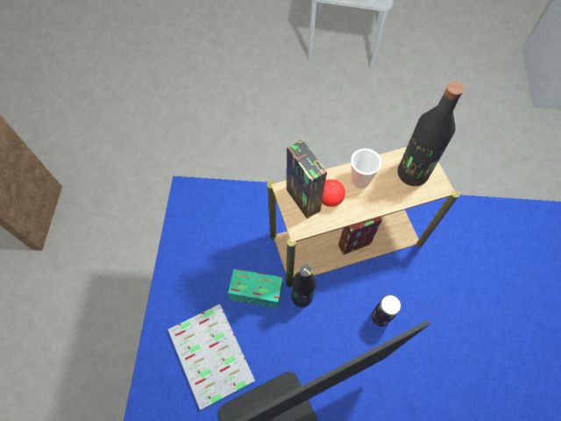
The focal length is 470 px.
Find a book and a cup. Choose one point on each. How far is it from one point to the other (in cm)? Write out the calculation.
Book: pixel (210, 356), depth ≈ 122.7 cm
Cup: pixel (365, 165), depth ≈ 109.4 cm
Gap across the image ≈ 61.7 cm
Depth gap = 122.7 − 109.4 = 13.3 cm
Total distance = √(gap across the image² + depth gap²) = √(61.7² + 13.3²) = 63.1 cm
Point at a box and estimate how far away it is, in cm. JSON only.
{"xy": [358, 235], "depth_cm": 125.1}
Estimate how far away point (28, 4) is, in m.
3.087
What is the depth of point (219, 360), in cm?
122.2
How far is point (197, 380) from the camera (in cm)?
120.1
